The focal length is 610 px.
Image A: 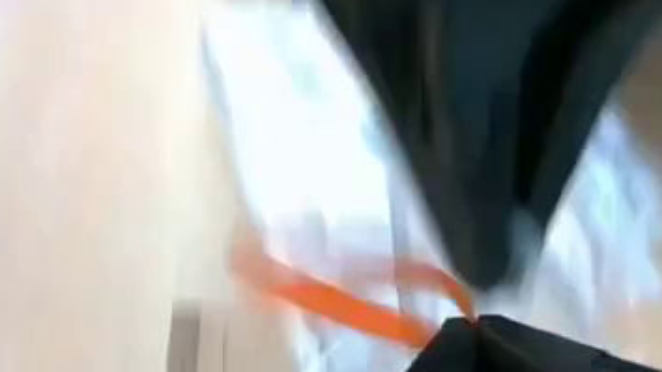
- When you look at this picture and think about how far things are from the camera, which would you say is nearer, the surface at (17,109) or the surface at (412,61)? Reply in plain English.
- Closer: the surface at (412,61)
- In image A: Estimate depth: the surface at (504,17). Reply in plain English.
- That's 3.6 inches.
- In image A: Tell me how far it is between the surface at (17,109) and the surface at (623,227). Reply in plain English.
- 9.6 inches or so.
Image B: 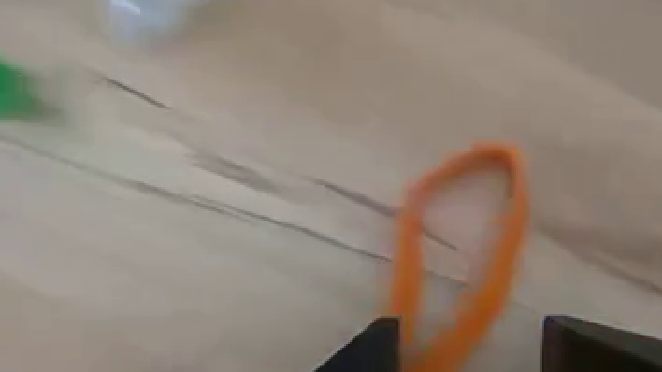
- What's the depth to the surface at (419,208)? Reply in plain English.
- I'd say 4.7 inches.
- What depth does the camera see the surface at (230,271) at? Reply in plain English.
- It's roughly 4.8 inches from the lens.
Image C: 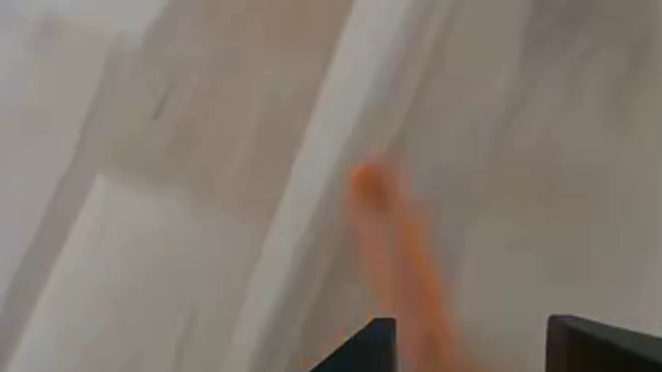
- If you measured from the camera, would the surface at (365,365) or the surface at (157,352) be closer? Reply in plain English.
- The surface at (365,365), it seems.
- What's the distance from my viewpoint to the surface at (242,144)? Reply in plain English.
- 5.9 inches from the camera.
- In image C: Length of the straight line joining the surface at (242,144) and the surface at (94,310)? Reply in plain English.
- It's about 2.0 inches.
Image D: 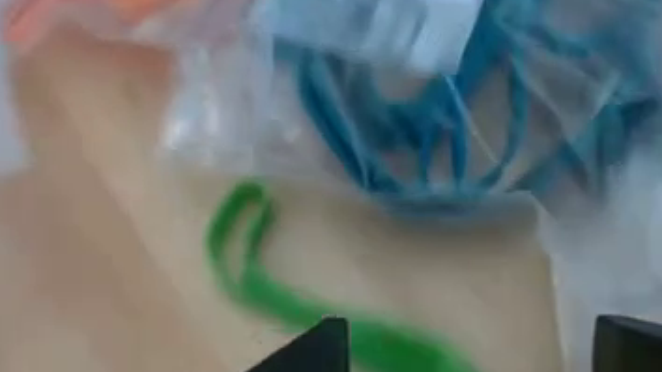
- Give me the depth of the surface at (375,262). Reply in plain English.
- Estimated at 5.1 inches.
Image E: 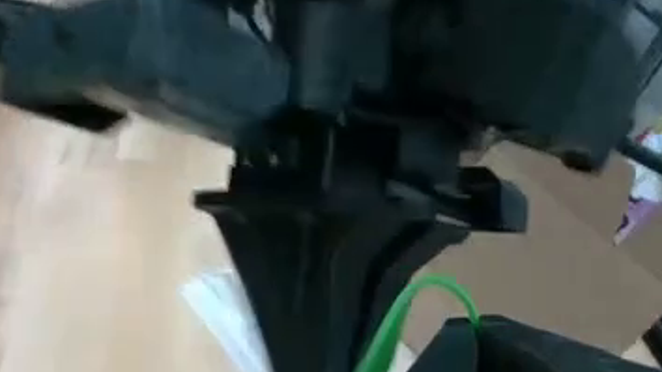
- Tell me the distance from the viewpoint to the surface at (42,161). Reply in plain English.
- That's 16.5 inches.
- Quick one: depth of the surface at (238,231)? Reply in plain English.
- It's 7.5 inches away.
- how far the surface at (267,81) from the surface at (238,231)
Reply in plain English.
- Roughly 2.5 inches in a straight line.
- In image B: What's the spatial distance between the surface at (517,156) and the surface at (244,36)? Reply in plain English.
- I get 2.4 inches.
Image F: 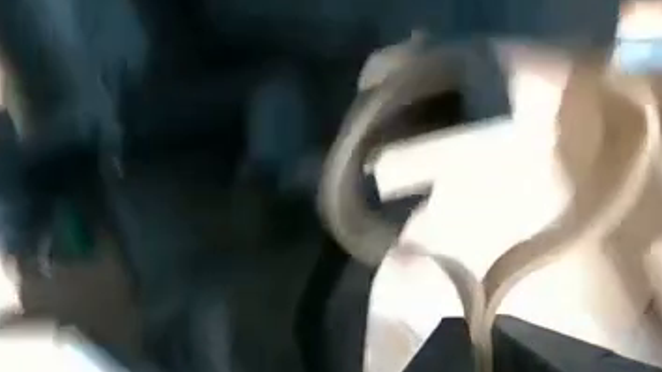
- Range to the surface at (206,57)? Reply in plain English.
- About 3.8 inches.
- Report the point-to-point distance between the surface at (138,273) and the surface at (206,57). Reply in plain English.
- I get 1.4 inches.
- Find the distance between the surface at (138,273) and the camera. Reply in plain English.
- Roughly 3.9 inches.
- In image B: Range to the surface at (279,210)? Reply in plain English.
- Close to 4.9 inches.
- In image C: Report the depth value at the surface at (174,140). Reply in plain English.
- 6.0 inches from the camera.
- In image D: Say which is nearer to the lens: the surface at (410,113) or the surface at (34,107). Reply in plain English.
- The surface at (410,113) is closer.
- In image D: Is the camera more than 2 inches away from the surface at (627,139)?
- yes
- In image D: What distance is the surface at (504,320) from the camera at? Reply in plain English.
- Looks like 4.8 inches.
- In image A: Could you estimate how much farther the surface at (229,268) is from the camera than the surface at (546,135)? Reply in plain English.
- Something like 4.5 inches.
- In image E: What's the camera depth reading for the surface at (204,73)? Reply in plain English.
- Looks like 4.9 inches.
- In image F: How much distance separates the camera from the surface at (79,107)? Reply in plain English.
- 3.7 inches, roughly.
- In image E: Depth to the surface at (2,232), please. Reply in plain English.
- Maybe 14.4 inches.
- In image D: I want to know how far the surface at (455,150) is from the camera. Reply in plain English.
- Around 5.2 inches.
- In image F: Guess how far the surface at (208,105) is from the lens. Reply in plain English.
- That's 3.8 inches.
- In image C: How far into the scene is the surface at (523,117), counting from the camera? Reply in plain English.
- 5.7 inches from the camera.
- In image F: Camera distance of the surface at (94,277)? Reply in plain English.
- I'd estimate 4.1 inches.
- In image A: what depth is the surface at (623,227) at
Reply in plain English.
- 9.6 inches.
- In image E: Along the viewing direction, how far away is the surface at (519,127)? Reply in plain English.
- Roughly 6.2 inches.
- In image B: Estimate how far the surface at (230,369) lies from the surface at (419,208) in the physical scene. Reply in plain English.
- Approximately 1.9 inches.
